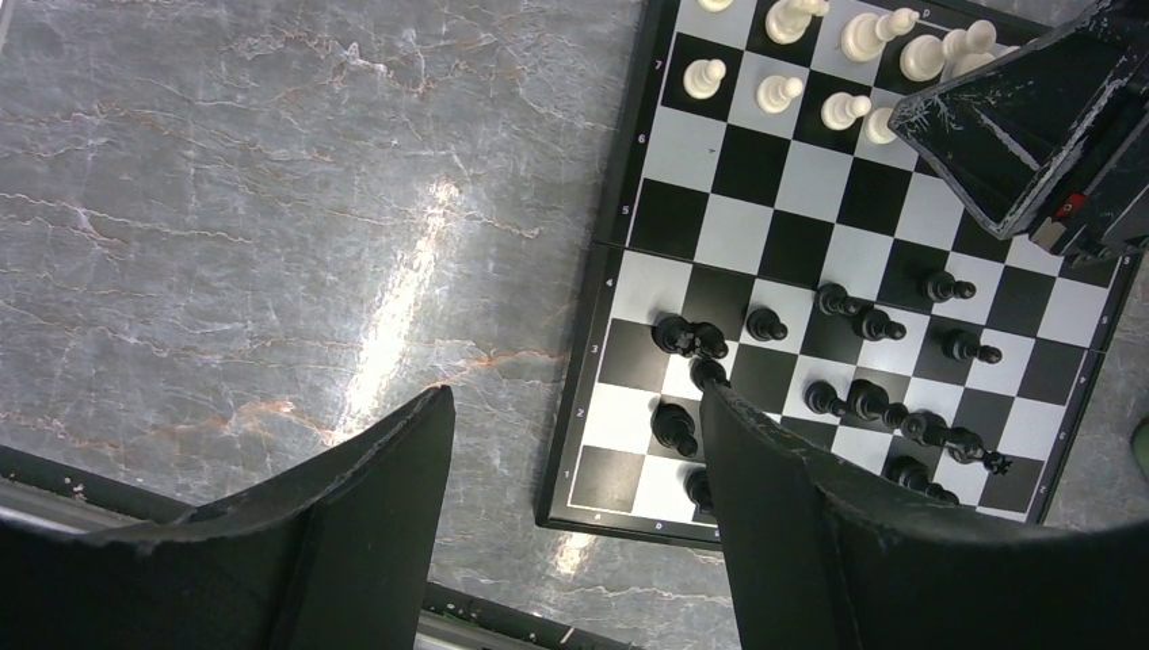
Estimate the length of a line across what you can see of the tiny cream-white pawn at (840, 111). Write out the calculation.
Real size ≈ 2.1 cm
Edges: (821, 111), (869, 111)
Size in pixels = 869 - 821 = 48 px
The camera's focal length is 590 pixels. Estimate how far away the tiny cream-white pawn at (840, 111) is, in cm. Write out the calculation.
Distance = focal length × real size / size in pixels = 590 × 2.1 / 48 = 25.8 cm
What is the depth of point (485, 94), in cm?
26.3
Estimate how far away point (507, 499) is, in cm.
30.1
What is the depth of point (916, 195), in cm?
27.8
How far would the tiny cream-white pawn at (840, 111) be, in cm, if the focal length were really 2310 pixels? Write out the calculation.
Distance = focal length × real size / size in pixels = 2310 × 2.1 / 48 = 101.1 cm
